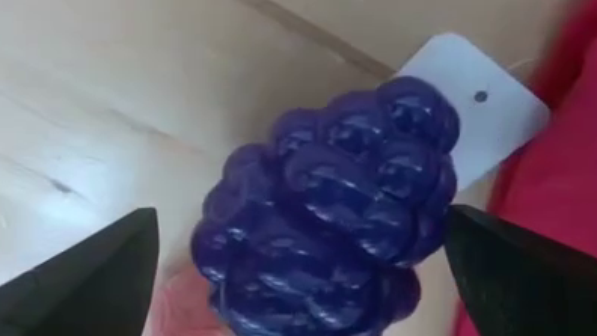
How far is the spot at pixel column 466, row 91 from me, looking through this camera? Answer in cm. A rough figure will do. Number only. 11
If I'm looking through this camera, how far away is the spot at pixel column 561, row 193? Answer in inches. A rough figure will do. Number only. 5
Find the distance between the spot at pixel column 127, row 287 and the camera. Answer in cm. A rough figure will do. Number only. 9
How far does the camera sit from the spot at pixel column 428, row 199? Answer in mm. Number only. 97
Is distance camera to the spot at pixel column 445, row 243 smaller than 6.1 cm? nope
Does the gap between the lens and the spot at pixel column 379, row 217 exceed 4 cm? yep
